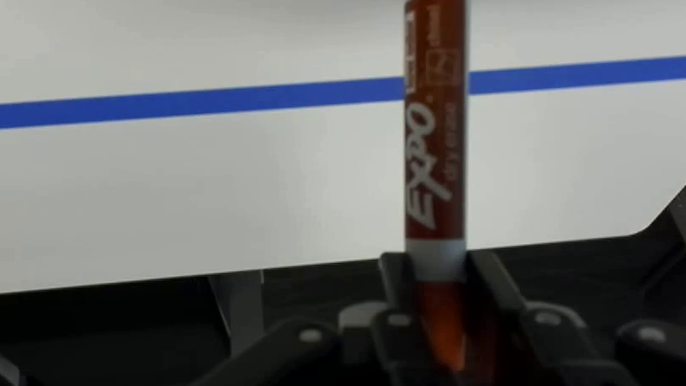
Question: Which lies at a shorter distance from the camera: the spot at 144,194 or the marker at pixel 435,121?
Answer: the marker at pixel 435,121

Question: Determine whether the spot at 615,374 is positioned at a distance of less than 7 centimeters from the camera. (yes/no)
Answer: no

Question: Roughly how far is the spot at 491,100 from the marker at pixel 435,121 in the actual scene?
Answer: 28 centimeters

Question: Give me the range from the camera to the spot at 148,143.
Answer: 43 centimeters

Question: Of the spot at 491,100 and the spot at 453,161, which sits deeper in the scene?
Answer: the spot at 491,100

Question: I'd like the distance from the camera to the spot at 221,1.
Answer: 34 centimeters

